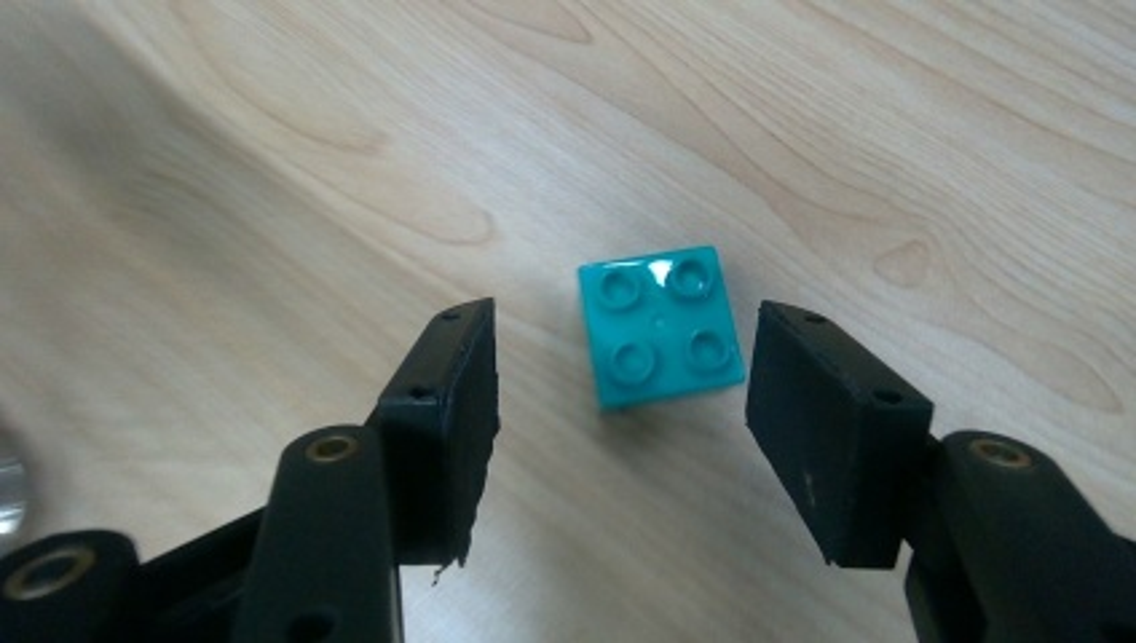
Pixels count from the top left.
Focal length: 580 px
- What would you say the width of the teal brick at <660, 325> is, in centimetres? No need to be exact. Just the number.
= 3
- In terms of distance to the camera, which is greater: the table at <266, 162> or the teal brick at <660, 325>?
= table
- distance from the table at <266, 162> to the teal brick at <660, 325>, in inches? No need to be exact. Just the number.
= 5
